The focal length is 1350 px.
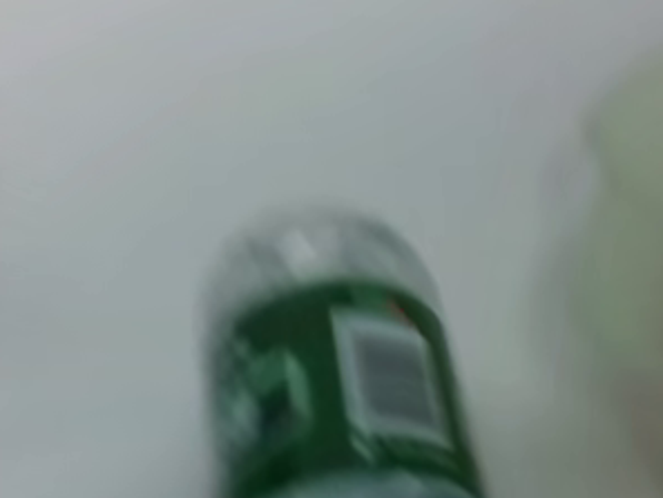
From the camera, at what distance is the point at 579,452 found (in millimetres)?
337

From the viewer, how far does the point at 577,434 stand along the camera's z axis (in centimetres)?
34.1

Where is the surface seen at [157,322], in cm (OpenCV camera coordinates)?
(-4.8, 2.1, 37.6)

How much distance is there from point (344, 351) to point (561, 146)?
166 mm

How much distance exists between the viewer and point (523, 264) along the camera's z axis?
1.269 feet

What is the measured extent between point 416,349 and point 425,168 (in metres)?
0.138

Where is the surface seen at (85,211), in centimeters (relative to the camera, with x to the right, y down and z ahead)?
(-7.4, -1.1, 41.1)

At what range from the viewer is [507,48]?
462 mm

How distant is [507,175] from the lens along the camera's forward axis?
414 mm

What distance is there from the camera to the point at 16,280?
0.391 metres

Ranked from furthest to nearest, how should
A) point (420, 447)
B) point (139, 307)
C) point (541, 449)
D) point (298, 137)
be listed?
1. point (298, 137)
2. point (139, 307)
3. point (541, 449)
4. point (420, 447)

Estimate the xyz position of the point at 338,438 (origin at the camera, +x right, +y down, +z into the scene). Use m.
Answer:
(0.001, 0.038, 0.266)

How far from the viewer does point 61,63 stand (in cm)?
46.5

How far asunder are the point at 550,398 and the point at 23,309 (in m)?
0.149

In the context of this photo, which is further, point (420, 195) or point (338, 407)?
point (420, 195)

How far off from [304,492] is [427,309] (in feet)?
0.203

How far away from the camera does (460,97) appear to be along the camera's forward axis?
44.4cm

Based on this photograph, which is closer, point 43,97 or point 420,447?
point 420,447

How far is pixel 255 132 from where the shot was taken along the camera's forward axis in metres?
0.435

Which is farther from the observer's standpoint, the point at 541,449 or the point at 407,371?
the point at 541,449

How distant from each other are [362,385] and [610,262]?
0.258 feet

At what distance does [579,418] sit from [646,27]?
0.571 feet

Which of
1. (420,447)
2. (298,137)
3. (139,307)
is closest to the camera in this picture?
(420,447)
